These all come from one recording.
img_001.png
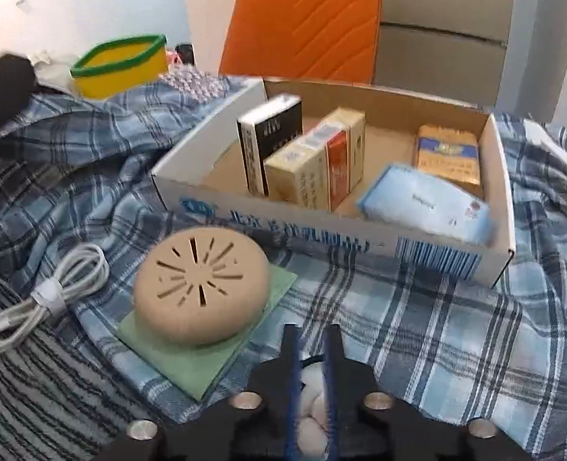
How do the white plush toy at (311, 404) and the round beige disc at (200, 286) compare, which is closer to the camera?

Depth-wise, of the white plush toy at (311, 404) and the round beige disc at (200, 286), the nearer is the white plush toy.

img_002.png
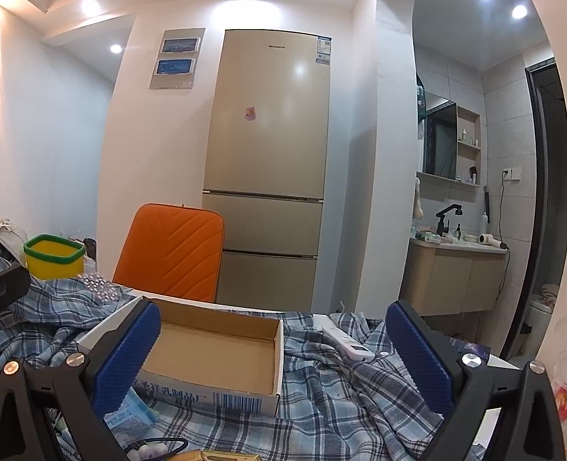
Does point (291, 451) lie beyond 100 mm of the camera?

Yes

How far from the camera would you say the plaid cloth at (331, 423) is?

From the viewpoint of this photo, the plaid cloth at (331, 423) is 235 mm away.

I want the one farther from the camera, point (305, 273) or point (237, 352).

Given point (305, 273) and point (237, 352), the farther one from the lens is point (305, 273).

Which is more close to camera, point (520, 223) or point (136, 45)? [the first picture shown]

For point (520, 223) versus point (136, 45), closer to the camera is point (520, 223).

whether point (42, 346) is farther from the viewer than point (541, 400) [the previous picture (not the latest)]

Yes

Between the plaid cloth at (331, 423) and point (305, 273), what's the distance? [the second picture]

The Euclidean distance from the plaid cloth at (331, 423) to point (305, 273) measures 954 mm.

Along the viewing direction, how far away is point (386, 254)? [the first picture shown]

The picture puts point (386, 254) at a depth of 188 mm.

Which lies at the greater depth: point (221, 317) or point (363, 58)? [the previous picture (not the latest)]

Of point (221, 317) and point (363, 58), the one with the larger depth is point (363, 58).

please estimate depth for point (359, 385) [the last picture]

The picture puts point (359, 385) at a depth of 294 mm.

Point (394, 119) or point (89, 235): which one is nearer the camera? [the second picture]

Between point (394, 119) and point (89, 235), the one more in the foreground is point (394, 119).

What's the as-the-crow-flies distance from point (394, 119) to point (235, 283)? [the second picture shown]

The segment joining point (394, 119) and point (235, 283) has a length of 1103 mm.

